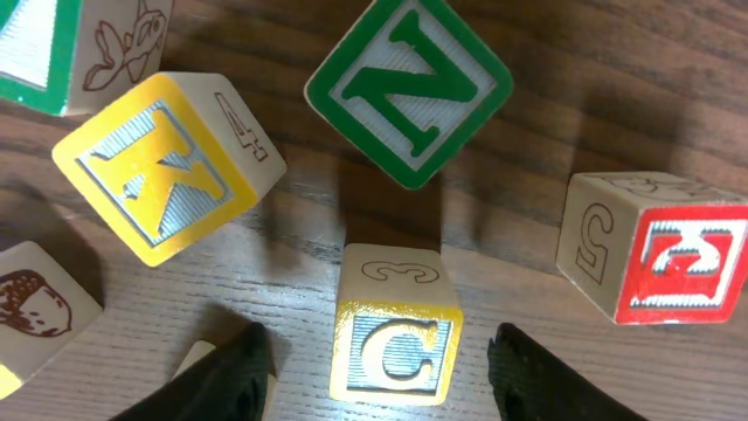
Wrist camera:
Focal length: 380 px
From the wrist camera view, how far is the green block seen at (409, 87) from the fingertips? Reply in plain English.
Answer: Straight-line range from the fingertips to the green block seen at (409, 87): 0.062 m.
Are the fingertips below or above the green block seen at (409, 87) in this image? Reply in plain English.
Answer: The fingertips appear below the green block seen at (409, 87) in the image.
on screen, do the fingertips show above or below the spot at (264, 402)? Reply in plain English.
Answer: The fingertips appear above the spot at (264, 402) in the picture.
